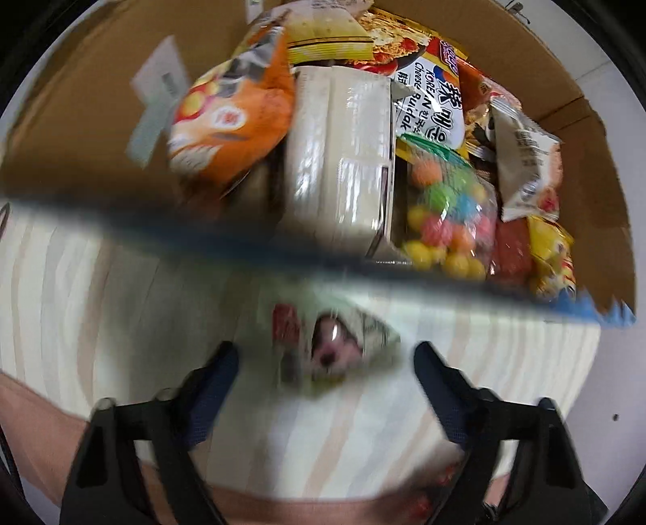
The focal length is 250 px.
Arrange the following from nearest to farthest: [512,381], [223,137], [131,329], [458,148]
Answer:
[223,137] < [131,329] < [458,148] < [512,381]

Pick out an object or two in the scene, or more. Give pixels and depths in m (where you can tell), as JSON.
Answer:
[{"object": "white wall", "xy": [577, 46]}, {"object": "open cardboard box", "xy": [597, 133]}, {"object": "Korean cheese noodle pack", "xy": [427, 101], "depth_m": 0.109}, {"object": "orange bag", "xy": [229, 117], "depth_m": 0.069}, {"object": "small pale snack packet", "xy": [331, 347]}, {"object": "cream carton", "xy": [343, 158], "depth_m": 0.083}]

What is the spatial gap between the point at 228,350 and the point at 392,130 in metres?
0.112

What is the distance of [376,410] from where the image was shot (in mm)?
129

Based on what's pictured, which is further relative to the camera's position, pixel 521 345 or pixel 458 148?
pixel 521 345

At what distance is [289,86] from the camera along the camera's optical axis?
0.247 feet

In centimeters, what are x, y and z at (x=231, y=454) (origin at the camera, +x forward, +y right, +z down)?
(10.7, -5.4, 10.4)

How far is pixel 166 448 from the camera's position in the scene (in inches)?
1.61

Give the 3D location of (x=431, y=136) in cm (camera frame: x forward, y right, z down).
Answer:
(11.5, 5.9, -7.7)

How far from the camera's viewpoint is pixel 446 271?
119 millimetres

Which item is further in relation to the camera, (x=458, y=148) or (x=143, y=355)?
(x=458, y=148)

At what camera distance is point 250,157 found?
7.8 centimetres

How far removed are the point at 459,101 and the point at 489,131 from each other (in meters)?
0.032

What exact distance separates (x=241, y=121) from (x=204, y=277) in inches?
2.90

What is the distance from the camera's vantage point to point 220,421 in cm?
10.8

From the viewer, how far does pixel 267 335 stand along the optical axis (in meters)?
0.117

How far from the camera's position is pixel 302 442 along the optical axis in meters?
0.118

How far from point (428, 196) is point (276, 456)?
0.168 meters
